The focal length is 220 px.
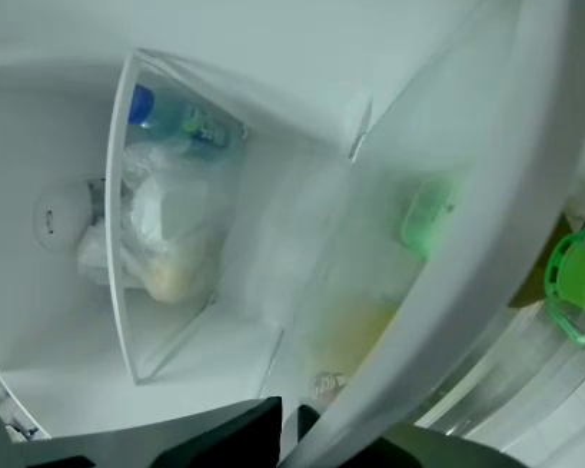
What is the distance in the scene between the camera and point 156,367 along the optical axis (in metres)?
0.278

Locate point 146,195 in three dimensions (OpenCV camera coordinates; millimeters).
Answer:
(-174, -53, 238)

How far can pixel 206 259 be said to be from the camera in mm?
416

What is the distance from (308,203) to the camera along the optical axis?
42.6cm

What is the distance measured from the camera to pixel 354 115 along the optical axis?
0.204 m

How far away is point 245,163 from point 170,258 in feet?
0.774

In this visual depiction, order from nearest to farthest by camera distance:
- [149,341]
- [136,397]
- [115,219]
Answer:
[115,219] < [136,397] < [149,341]

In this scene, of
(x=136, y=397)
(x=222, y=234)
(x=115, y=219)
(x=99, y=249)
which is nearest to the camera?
(x=115, y=219)

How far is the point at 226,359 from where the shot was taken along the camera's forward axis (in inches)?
13.76

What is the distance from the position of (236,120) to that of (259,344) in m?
0.431

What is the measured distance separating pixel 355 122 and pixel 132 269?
0.388 m

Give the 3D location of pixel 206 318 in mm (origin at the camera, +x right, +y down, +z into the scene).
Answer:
(-196, 183, 441)

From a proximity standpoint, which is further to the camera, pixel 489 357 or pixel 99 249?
pixel 99 249

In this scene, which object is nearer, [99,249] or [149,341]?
[99,249]

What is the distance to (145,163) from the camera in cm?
23.5

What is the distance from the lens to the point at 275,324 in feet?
1.607

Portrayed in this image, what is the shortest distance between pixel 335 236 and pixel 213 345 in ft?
1.051

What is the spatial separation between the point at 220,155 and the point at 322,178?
183 millimetres

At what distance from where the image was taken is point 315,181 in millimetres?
415

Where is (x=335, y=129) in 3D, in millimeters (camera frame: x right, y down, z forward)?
(53, -134, 272)

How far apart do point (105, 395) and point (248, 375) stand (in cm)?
24.2

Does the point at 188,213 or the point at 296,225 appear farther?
the point at 296,225

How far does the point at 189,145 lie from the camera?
0.893 feet
